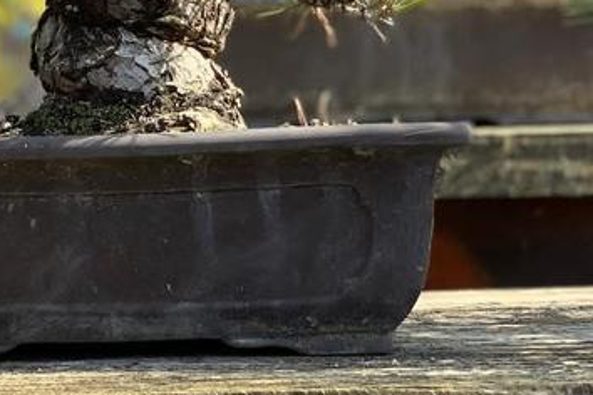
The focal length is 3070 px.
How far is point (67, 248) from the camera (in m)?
1.292
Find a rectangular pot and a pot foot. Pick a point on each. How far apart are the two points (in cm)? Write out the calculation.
Rectangular pot: pixel (123, 240), depth ~ 129.0 cm
Pot foot: pixel (320, 343), depth ~ 128.5 cm
Gap in the image plane ~ 9.3 cm
Depth gap = 129.0 - 128.5 = 0.5 cm
Distance = sqrt(gap in the image plane**2 + depth gap**2) = sqrt(9.3**2 + 0.5**2) = 9.3 cm
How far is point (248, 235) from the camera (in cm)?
129.1
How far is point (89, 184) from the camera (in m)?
1.292
